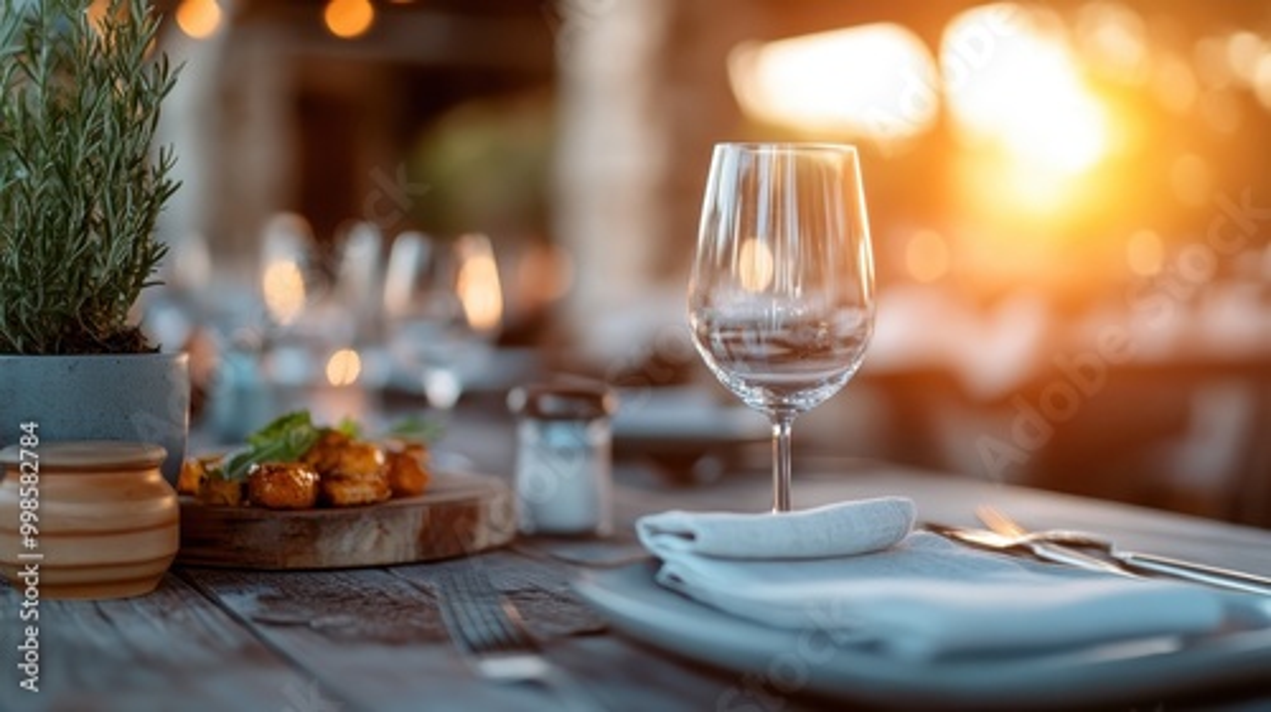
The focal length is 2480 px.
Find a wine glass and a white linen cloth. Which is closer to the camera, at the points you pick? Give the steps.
Wine glass: pixel (784, 280), depth ≈ 108.9 cm
White linen cloth: pixel (906, 586), depth ≈ 93.5 cm
Depths: 93.5 < 108.9
Closer to the camera: white linen cloth
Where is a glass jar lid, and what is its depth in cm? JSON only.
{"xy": [563, 400], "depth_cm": 135.5}
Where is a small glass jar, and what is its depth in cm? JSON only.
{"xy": [563, 458], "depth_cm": 134.7}
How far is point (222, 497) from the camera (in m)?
1.19
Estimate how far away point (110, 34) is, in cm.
112.4
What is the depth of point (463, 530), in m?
1.22
